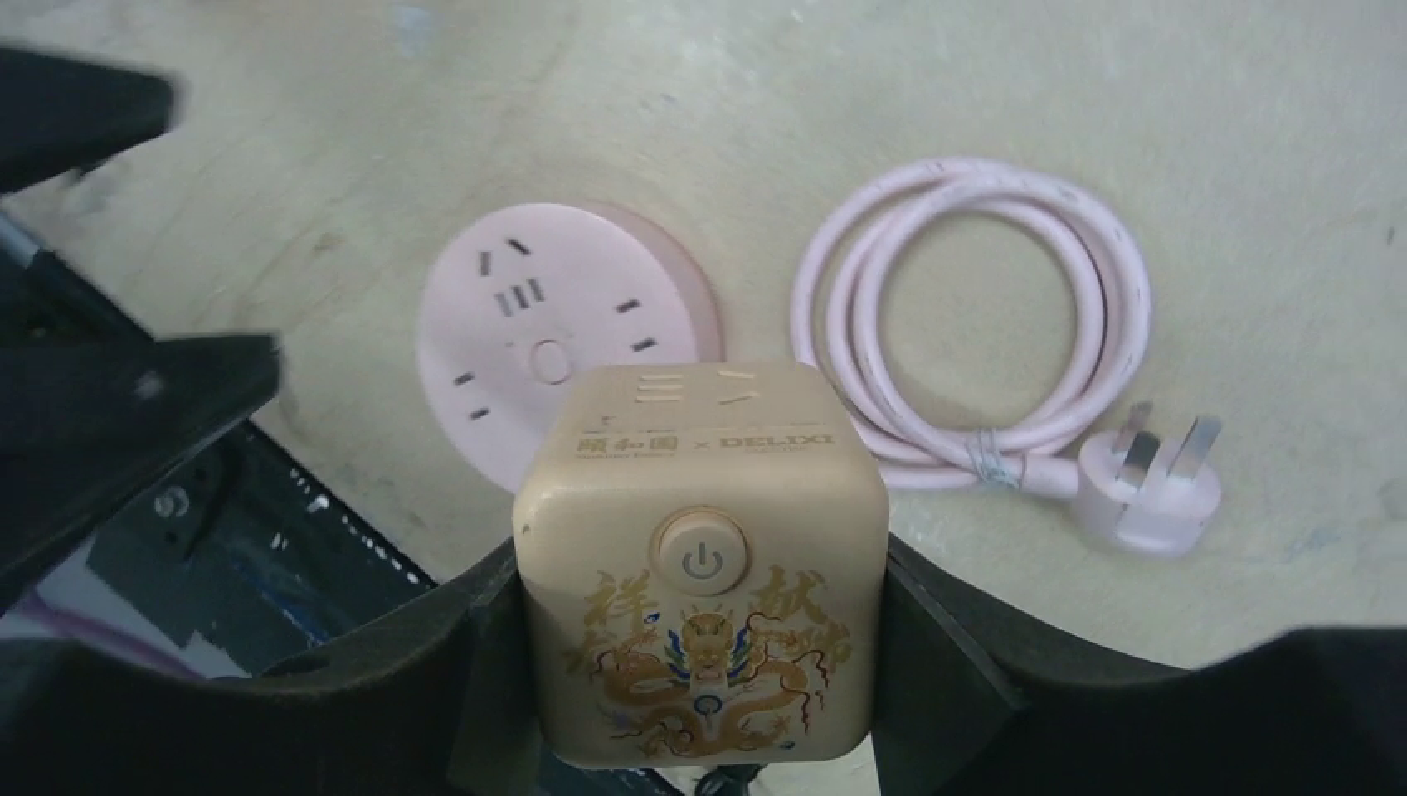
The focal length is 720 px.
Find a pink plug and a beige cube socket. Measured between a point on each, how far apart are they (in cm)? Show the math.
Pink plug: at (1150, 486), depth ≈ 19.2 cm
Beige cube socket: at (697, 548), depth ≈ 10.2 cm
Offset in the image plane ≈ 11.9 cm
Depth offset = 19.2 - 10.2 = 9.0 cm
Total distance = √(offset in the image plane² + depth offset²) = √(11.9² + 9.0²) = 14.9 cm
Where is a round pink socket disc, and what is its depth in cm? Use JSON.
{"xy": [556, 340], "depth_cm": 23.0}
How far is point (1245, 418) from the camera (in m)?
0.210
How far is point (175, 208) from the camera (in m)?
0.293
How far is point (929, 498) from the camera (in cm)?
24.0
